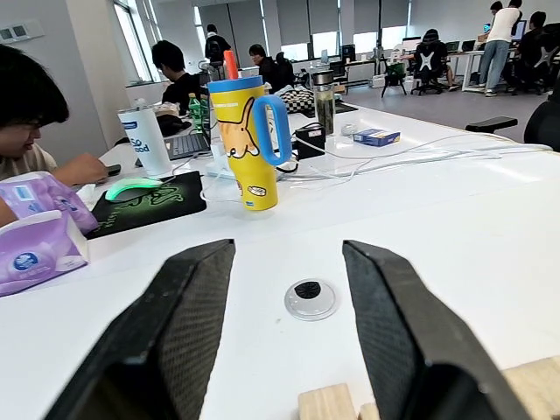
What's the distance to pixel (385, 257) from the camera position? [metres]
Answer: 0.074
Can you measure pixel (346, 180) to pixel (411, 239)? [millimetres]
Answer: 200
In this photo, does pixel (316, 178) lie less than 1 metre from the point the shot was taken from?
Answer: yep
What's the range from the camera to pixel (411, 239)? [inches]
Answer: 12.7
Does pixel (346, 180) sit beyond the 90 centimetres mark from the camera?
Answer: nope
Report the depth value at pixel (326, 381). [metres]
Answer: 0.196
